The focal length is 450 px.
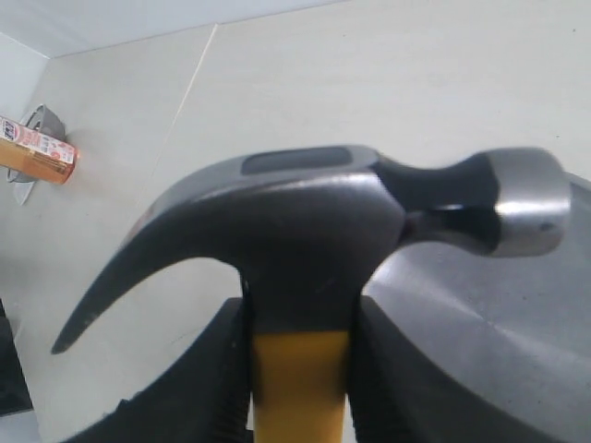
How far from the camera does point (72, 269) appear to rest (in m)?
0.79

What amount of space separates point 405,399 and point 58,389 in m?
0.80

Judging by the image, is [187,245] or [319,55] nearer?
[187,245]

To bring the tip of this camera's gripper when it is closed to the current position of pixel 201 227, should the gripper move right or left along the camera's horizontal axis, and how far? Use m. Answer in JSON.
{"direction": "left", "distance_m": 0.020}

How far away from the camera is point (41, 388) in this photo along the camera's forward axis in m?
0.75

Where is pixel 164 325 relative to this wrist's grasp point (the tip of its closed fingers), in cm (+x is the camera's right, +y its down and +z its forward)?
(-16.4, 12.0, 45.6)

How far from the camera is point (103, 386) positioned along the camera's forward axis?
2.061 ft

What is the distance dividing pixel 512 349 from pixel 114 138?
2.690 ft

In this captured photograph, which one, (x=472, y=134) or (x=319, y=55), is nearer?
(x=472, y=134)

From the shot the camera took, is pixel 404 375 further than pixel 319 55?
No

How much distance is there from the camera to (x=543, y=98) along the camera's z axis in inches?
13.11

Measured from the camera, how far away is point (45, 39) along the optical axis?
1.13 metres

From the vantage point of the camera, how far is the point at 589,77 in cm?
31.4

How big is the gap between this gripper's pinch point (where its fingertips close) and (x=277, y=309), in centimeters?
2.2

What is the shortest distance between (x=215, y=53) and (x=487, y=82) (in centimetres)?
52.6

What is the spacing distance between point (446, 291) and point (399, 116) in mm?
176

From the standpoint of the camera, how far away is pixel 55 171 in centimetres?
87.8

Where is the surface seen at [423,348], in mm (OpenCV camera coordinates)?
(91, 103, 324)

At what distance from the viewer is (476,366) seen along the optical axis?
0.30 meters

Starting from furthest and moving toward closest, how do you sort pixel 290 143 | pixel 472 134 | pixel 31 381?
pixel 31 381 → pixel 290 143 → pixel 472 134

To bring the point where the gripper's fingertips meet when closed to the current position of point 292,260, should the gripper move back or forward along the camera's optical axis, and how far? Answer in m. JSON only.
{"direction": "back", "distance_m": 0.024}

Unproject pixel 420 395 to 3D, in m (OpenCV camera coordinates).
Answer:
(0.020, 0.031, 0.073)

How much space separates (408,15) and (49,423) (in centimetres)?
76.0

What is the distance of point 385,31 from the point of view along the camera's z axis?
487 mm

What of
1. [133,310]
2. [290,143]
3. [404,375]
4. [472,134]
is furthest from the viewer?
[133,310]

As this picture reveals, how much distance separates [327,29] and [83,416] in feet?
2.02

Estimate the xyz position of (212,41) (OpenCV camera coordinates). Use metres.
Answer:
(-0.143, -0.286, 0.806)
